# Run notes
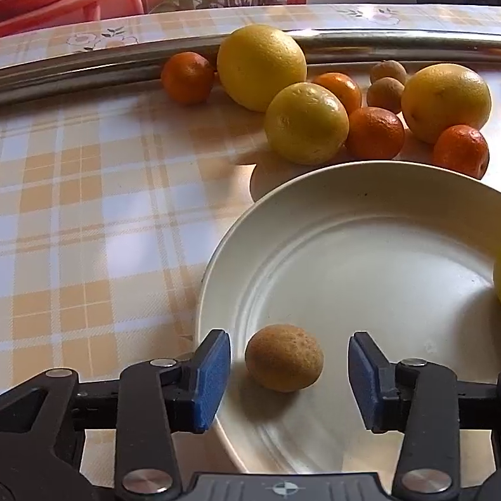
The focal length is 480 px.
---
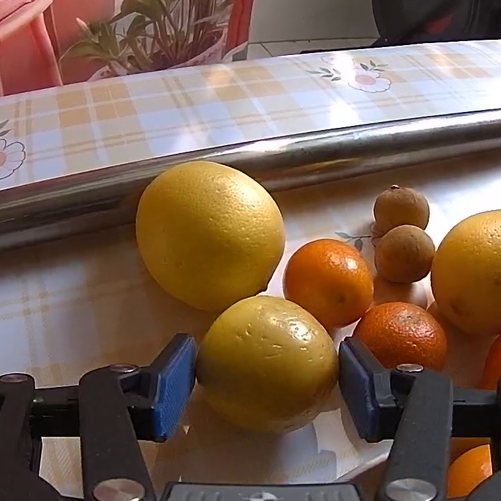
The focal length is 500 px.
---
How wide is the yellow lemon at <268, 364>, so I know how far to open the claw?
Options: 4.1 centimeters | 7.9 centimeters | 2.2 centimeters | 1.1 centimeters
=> 4.1 centimeters
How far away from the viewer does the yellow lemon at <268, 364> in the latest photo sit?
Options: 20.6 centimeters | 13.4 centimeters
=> 13.4 centimeters
